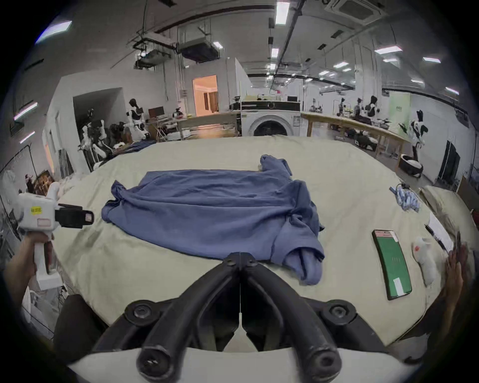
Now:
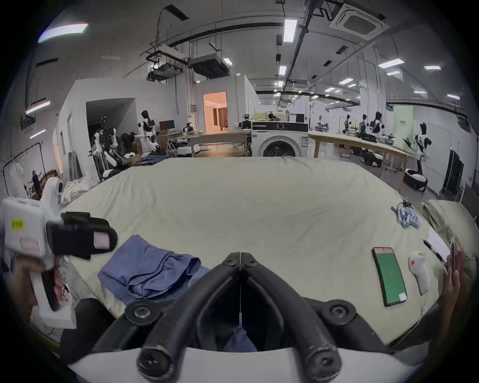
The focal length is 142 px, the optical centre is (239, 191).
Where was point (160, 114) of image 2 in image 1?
[148, 101]
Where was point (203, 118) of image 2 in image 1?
[194, 103]
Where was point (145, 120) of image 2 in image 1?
[133, 109]
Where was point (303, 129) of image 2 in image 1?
[295, 108]
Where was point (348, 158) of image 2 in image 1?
[342, 141]
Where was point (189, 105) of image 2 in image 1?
[179, 91]
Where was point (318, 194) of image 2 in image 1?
[311, 171]
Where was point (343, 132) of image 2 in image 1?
[338, 115]
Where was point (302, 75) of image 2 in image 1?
[296, 58]
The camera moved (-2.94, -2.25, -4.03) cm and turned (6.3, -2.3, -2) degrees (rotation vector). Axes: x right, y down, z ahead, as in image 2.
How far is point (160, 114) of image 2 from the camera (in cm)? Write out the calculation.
Same point in image 1: (148, 101)
Lens distortion: too large to triangulate
Estimated depth ~ 463.1 cm
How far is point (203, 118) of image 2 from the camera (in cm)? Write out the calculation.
Same point in image 1: (194, 103)
Lens distortion: too large to triangulate
Estimated depth ~ 601.0 cm
